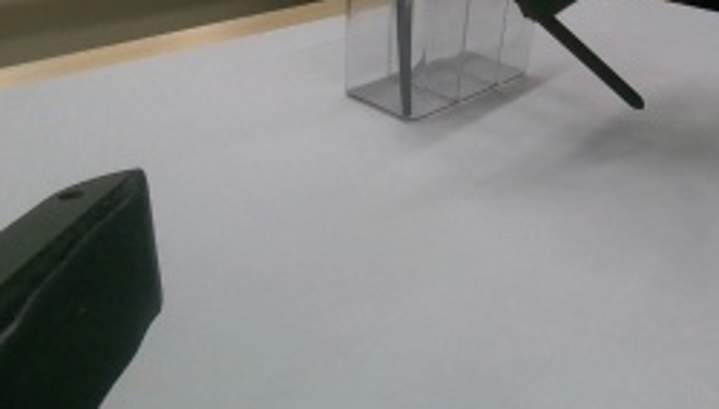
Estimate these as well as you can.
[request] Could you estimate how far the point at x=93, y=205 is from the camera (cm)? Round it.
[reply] About 7cm
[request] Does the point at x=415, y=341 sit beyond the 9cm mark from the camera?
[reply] Yes
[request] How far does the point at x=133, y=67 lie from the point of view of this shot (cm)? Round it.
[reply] About 41cm
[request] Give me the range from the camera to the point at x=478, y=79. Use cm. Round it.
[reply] About 38cm
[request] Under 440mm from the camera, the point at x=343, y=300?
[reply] Yes
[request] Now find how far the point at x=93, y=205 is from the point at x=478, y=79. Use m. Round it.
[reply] About 0.34m
